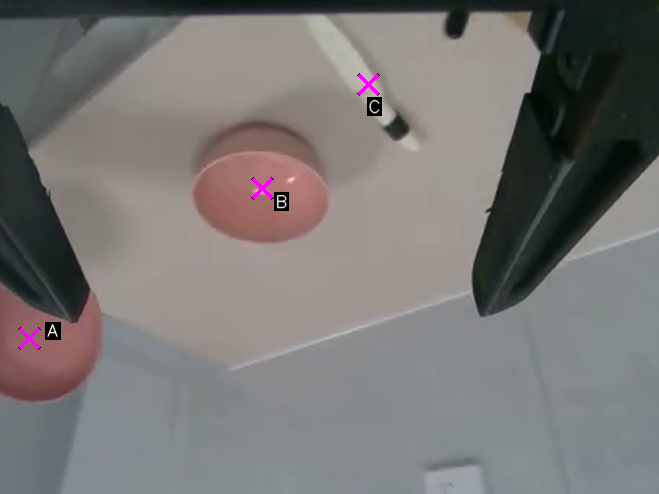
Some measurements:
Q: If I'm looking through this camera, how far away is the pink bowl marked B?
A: 24.7 in or so.
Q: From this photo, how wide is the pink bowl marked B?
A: 5.8 in wide.
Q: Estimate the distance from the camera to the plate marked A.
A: It's 21.9 in away.
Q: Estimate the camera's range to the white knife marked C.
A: That's 19.7 in.
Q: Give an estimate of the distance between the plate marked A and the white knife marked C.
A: It comes to 17.5 in.
